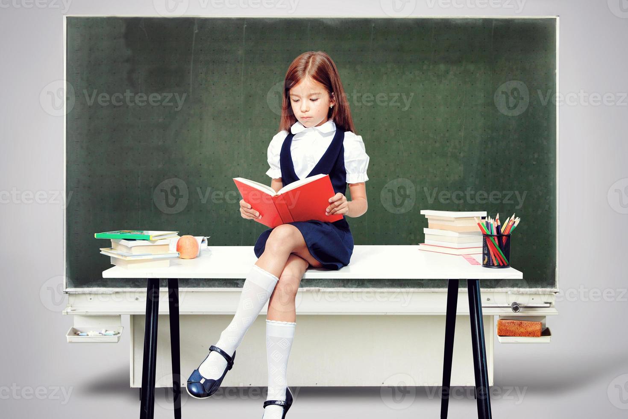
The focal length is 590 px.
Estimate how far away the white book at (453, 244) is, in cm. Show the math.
Edges: (424, 244), (482, 242)
Actual size: about 24.0 cm
Apparent size = sqrt((482 - 424)^2 + (244 - 242)^2) = 58 px
Depth = focal length * actual size / apparent size = 590 * 24.0 / 58 = 244.1 cm
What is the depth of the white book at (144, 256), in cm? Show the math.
Edges: (100, 253), (178, 257)
Actual size: about 27.3 cm
Apparent size = sqrt((178 - 100)^2 + (257 - 253)^2) = 78 px
Depth = focal length * actual size / apparent size = 590 * 27.3 / 78 = 206.5 cm
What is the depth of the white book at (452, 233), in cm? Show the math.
Edges: (423, 231), (482, 234)
Actual size: about 24.1 cm
Apparent size = sqrt((482 - 423)^2 + (234 - 231)^2) = 59 px
Depth = focal length * actual size / apparent size = 590 * 24.1 / 59 = 241.0 cm
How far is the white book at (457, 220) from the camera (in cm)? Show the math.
Edges: (427, 222), (476, 220)
Actual size: about 20.2 cm
Apparent size = sqrt((476 - 427)^2 + (222 - 220)^2) = 49 px
Depth = focal length * actual size / apparent size = 590 * 20.2 / 49 = 243.2 cm
